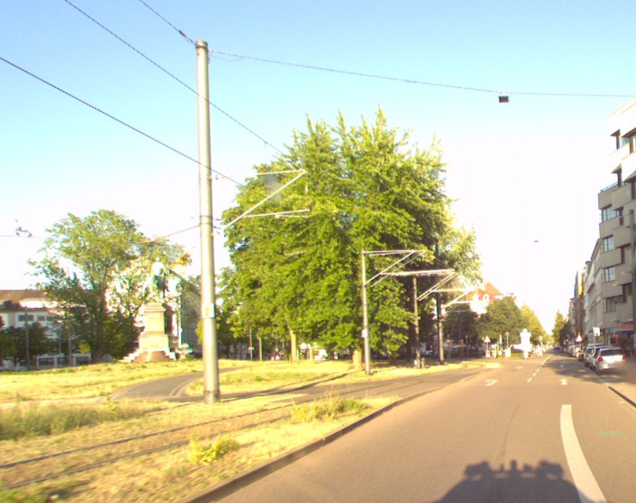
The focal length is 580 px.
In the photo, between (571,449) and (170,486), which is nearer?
(170,486)

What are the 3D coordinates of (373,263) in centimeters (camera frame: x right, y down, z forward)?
(346, 66, 3570)

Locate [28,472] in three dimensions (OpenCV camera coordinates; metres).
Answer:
(-3.69, 2.98, 8.98)

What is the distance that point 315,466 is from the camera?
7633mm

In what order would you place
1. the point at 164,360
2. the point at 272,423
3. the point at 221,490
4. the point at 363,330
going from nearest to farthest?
the point at 221,490
the point at 272,423
the point at 363,330
the point at 164,360

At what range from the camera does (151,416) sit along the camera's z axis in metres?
17.3

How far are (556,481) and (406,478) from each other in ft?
5.69

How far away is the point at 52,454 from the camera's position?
1085cm

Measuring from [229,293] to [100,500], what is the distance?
151 feet

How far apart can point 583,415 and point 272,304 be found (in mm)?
29875

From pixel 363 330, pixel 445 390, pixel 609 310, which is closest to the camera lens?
pixel 445 390

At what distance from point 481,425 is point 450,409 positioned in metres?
3.60

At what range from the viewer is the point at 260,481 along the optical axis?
690 centimetres

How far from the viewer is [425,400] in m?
17.4

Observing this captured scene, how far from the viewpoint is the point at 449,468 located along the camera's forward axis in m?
6.97

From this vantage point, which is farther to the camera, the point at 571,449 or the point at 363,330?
the point at 363,330

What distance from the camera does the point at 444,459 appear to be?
757 centimetres

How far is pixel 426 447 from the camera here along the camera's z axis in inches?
340

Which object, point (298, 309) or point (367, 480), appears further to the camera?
point (298, 309)

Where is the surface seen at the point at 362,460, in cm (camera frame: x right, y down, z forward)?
(58, 279, 782)

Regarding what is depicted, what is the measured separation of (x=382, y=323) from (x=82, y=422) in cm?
2501

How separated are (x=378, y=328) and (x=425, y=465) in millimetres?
29839

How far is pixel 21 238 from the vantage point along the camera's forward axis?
876 inches
